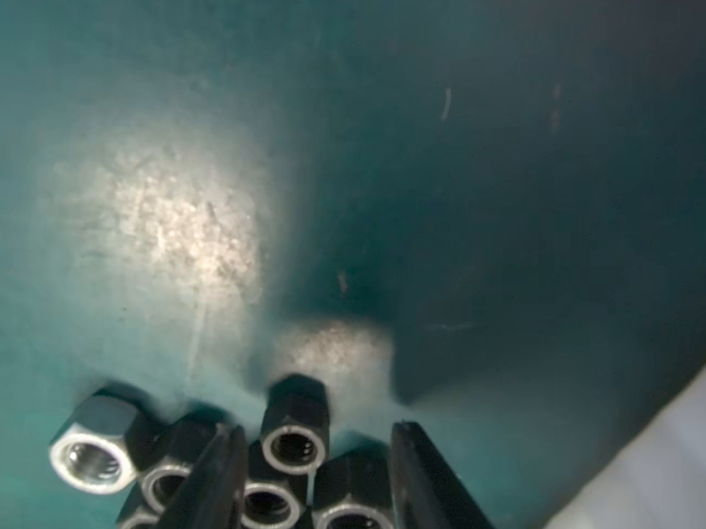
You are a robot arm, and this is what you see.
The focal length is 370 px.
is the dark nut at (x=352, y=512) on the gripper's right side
Yes
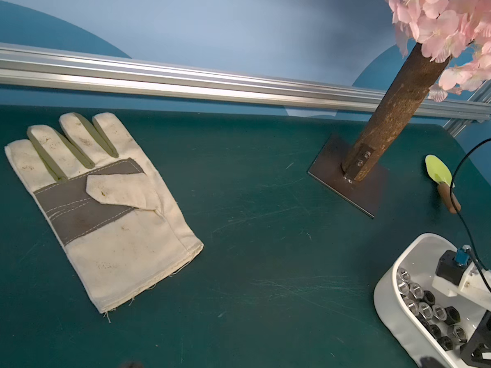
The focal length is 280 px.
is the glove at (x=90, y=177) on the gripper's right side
No
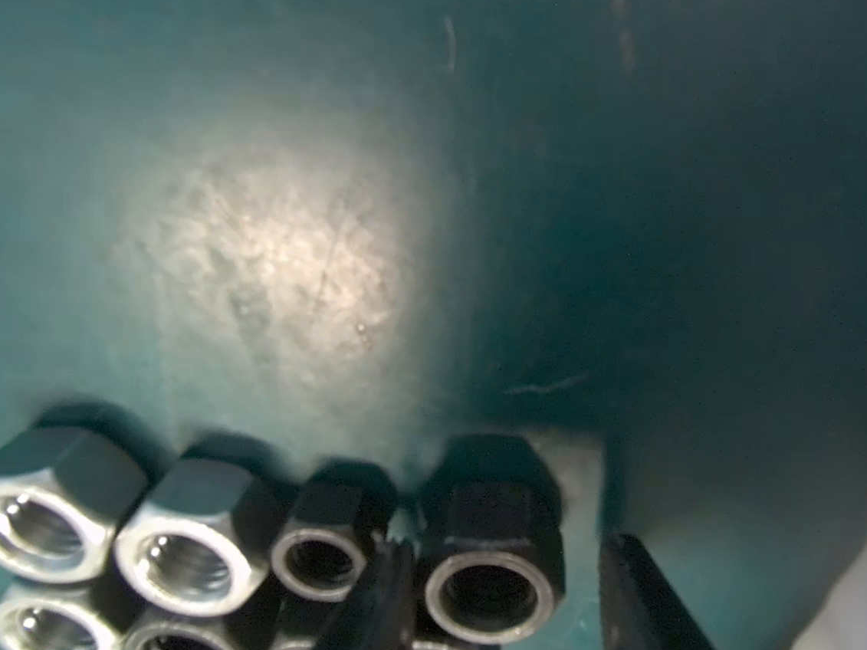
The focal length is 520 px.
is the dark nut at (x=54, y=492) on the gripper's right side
No
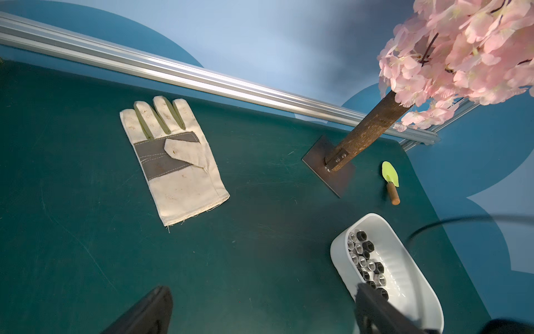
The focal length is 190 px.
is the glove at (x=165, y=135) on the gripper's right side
No
